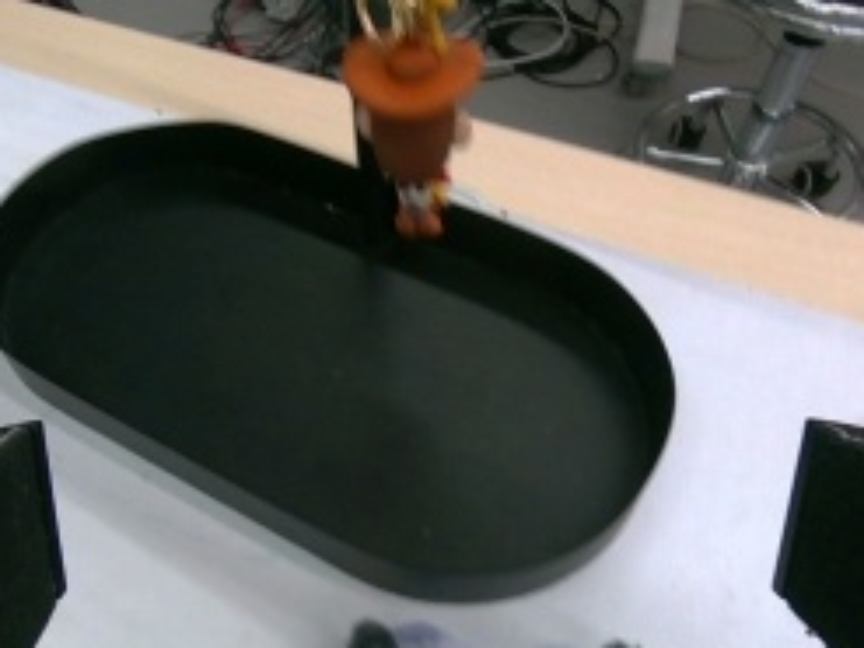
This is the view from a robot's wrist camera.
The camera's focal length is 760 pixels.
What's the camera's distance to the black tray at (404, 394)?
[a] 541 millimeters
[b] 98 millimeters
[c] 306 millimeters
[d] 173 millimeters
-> c
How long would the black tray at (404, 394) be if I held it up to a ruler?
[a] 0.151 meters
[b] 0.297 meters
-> b
